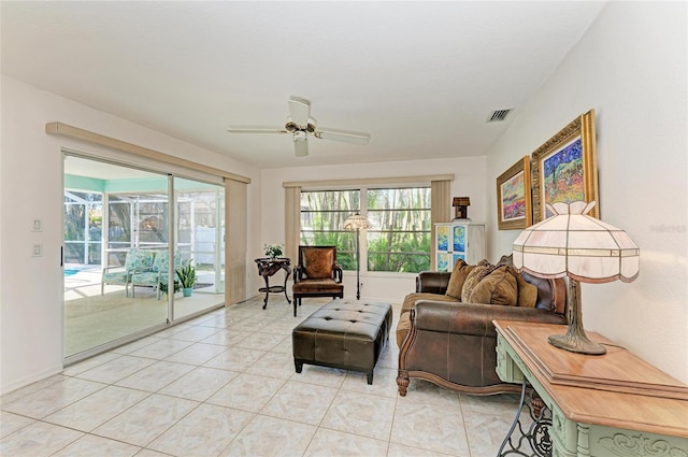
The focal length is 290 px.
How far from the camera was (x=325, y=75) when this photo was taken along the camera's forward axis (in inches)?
89.8

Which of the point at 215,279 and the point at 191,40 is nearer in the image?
the point at 191,40

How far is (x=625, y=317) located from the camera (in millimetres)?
1432

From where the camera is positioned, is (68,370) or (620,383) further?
(68,370)

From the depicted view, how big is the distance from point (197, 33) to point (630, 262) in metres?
2.49

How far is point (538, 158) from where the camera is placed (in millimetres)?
2439

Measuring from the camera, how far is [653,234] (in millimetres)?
1273

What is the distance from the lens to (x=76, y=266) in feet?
9.87

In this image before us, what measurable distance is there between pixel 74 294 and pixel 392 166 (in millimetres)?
4530

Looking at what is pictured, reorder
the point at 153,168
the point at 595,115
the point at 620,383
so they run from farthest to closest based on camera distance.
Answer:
the point at 153,168
the point at 595,115
the point at 620,383

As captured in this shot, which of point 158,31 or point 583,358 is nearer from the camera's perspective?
point 583,358

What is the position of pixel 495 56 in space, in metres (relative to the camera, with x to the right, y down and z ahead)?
(1.05, -1.19, 2.04)

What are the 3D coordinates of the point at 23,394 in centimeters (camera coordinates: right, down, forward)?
(-248, 128, 227)

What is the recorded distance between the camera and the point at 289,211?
18.2 ft

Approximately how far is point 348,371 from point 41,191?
10.3 ft

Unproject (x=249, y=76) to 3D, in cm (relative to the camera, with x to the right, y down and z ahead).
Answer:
(-73, -118, 229)

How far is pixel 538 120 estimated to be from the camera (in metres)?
2.55

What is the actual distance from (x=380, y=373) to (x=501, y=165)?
2.94m

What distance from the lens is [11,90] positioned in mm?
2328

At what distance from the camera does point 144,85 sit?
7.99 feet

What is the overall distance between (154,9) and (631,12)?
240 cm

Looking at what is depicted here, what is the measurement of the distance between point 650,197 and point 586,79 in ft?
3.05

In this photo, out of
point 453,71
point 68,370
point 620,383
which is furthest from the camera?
point 68,370
